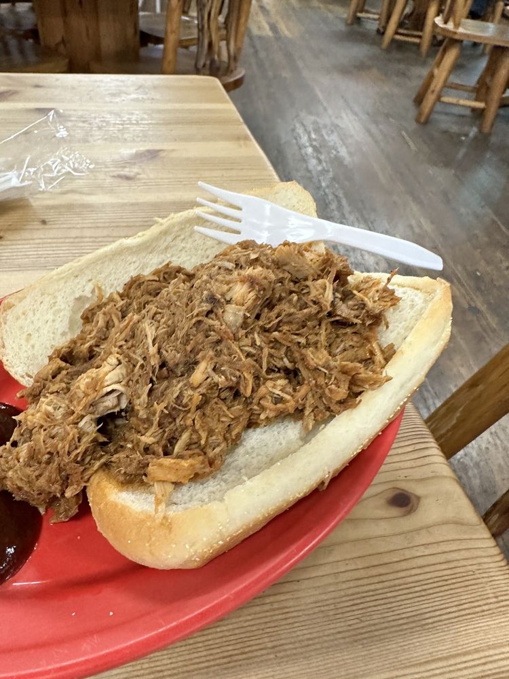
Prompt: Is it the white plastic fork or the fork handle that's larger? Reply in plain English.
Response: The white plastic fork, by longest dimension.

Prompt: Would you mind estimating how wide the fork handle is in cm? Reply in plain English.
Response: 1.1 centimetres, roughly.

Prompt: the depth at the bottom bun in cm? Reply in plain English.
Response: Depth: 31.6 centimetres.

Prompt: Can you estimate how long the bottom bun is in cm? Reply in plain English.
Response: It's about 17.9 centimetres long.

